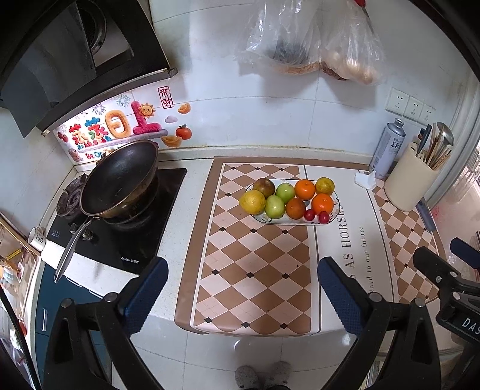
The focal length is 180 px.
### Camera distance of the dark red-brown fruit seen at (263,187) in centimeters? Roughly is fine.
~49 cm.

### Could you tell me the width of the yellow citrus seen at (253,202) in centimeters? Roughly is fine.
~6 cm.

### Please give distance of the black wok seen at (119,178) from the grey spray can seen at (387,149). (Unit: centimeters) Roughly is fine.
~95 cm.

